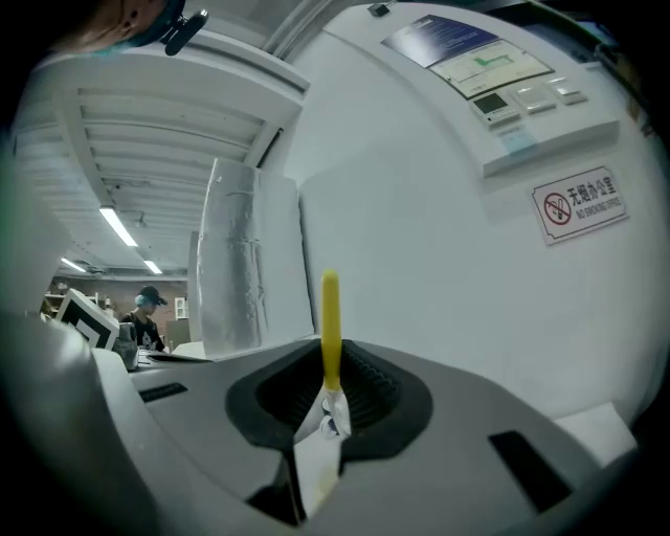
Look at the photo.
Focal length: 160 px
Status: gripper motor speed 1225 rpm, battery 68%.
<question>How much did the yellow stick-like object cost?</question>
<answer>Can't tell from the photo</answer>
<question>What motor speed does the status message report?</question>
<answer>The reported motor speed is 1225 rpm.</answer>
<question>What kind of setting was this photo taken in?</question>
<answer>An indoor office or workshop</answer>
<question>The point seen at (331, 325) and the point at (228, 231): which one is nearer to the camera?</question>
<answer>point seen at (331, 325)</answer>
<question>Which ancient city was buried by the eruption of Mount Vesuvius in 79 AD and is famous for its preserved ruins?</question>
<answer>Pompeii</answer>
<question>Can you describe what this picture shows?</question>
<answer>A fisheye view from a grey and black device shows an upright yellow stick-like object in front of a white wall with a sign, with a person in a cap in the background.</answer>
